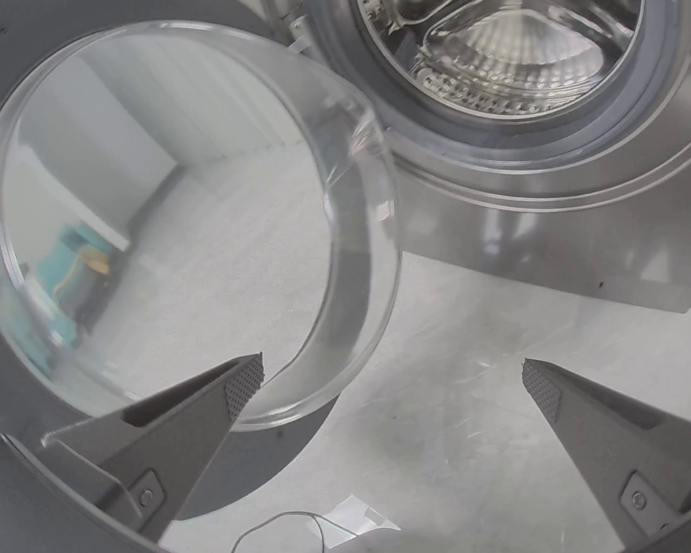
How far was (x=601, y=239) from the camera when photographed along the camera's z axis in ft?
0.842

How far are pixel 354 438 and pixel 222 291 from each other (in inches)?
30.54

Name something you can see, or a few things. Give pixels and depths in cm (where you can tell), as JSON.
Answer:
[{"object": "thin cable", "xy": [324, 545]}, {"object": "drum", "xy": [502, 13], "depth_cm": 28.4}]

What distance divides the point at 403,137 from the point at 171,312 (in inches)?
52.28

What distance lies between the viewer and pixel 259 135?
1.532m

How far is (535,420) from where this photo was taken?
14.47 inches

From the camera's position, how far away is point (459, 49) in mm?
377

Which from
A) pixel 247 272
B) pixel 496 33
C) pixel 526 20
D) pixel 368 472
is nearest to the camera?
pixel 526 20

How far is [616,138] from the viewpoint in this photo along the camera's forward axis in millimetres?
149

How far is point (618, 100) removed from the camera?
0.124 metres

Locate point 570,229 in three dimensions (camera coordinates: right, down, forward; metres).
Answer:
(0.276, -0.047, 0.278)

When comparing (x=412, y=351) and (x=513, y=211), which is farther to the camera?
(x=412, y=351)

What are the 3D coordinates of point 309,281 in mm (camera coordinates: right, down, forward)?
(-105, 15, 835)

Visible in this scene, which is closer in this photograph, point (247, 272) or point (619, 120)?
point (619, 120)

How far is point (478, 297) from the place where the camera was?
524 mm

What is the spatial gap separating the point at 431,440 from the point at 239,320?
2.294 ft

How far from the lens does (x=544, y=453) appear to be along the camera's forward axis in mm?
337

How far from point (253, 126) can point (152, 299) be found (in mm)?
1141
